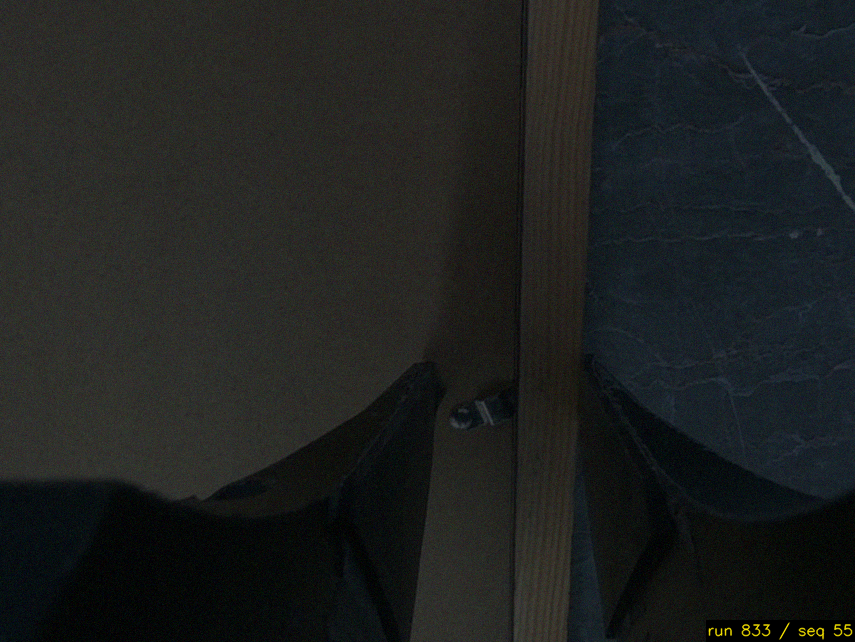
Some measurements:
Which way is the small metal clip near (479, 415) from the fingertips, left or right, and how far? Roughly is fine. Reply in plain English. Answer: Relative to the jaws, the side-to-side position of the small metal clip near (479, 415) is 7 millimetres to the left.
